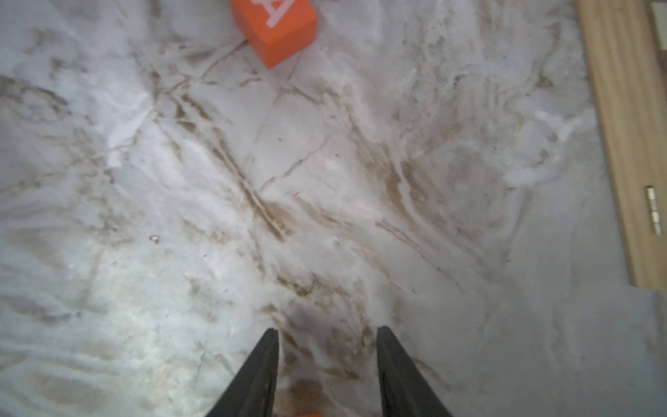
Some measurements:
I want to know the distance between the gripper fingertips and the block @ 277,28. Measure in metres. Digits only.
0.129
